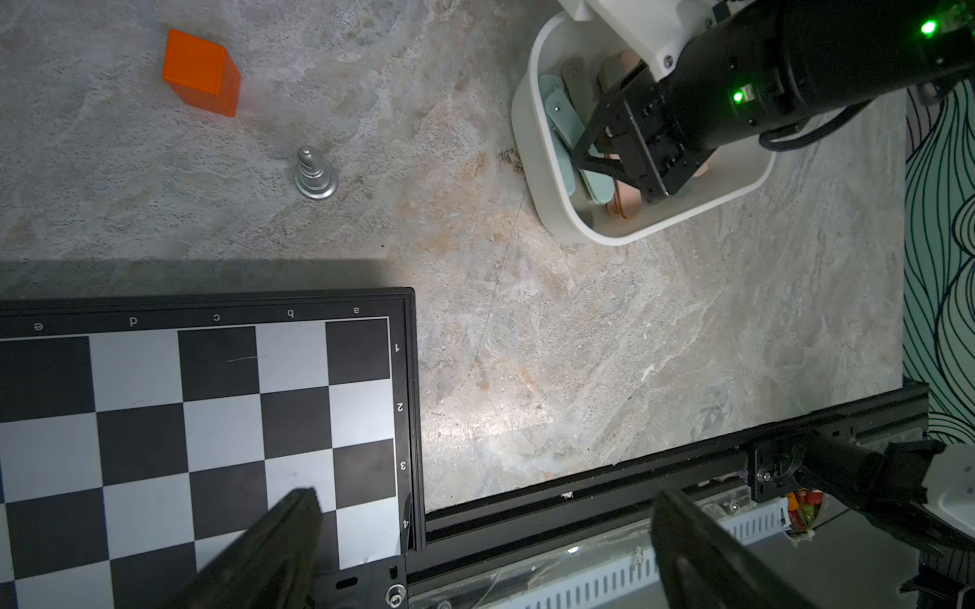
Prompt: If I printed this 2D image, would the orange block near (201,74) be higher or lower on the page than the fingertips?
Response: Higher

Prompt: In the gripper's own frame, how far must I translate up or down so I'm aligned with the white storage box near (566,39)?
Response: Up 6 in

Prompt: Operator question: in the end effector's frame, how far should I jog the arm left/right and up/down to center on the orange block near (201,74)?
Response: Left 7 in and up 4 in

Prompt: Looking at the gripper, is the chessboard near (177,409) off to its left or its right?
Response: Left

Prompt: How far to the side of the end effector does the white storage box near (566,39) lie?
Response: Right 3 in

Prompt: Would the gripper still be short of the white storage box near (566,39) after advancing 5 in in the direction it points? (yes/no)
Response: Yes

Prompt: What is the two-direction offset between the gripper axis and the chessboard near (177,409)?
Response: Left 7 in and down 2 in

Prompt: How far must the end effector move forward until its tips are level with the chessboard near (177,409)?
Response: 4 in

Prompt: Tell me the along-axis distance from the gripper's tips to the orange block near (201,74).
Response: 7 in

